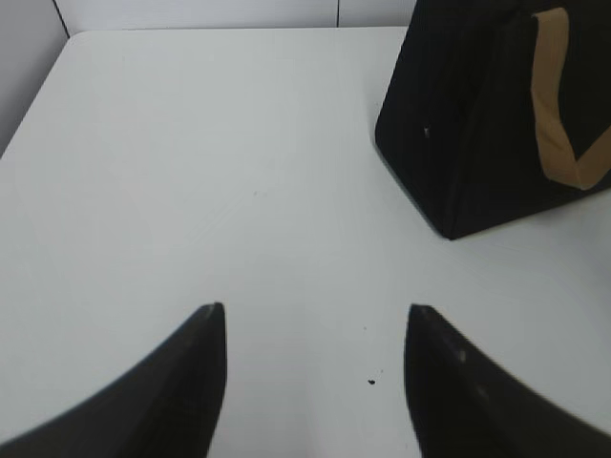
Looking at the bag at pixel column 477, row 114 and the point at column 82, row 62, what sits nearer the lens is the bag at pixel column 477, row 114.
The point at column 4, row 141 is at a depth of 471 millimetres.
The estimated depth of the point at column 590, row 305 from the camera is 340 millimetres.
Measured from the camera, the closer of the point at column 356, row 351 and the point at column 577, row 270 is the point at column 356, row 351.
